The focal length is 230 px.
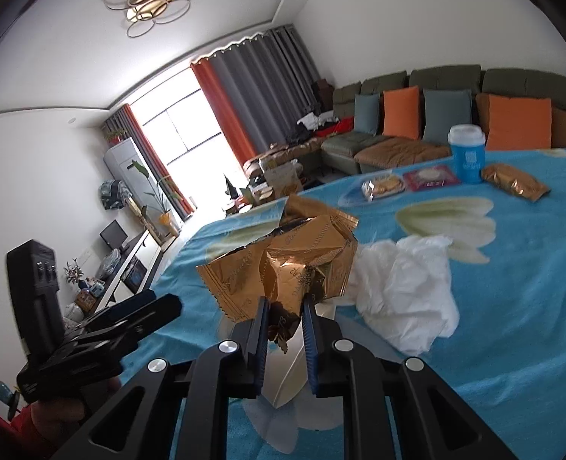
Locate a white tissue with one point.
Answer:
(407,283)

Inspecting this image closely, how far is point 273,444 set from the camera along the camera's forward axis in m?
0.106

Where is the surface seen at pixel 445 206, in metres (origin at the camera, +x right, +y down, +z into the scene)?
(0.198, -0.032, 0.232)

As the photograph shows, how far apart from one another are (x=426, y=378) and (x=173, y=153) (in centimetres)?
412.5

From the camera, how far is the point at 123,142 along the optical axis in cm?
268.9

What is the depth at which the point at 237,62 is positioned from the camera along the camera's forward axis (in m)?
2.888

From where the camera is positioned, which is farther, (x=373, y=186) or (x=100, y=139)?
(x=100, y=139)

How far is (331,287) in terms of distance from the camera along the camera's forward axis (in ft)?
0.404

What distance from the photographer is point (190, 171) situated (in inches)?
144.44

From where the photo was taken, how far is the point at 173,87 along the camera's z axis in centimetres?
295.7

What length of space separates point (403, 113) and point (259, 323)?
182.4 centimetres

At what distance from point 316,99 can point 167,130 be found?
2461mm

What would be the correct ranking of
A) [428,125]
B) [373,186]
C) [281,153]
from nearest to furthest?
1. [373,186]
2. [428,125]
3. [281,153]

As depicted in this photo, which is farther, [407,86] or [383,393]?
[407,86]

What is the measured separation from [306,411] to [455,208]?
10.31 inches

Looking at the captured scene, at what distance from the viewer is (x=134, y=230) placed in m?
2.857

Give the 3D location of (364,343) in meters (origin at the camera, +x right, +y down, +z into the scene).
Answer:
(0.061, 0.084, 0.151)

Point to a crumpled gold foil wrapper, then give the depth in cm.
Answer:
[282, 264], 11.6 cm

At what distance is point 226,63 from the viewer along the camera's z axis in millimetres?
2860
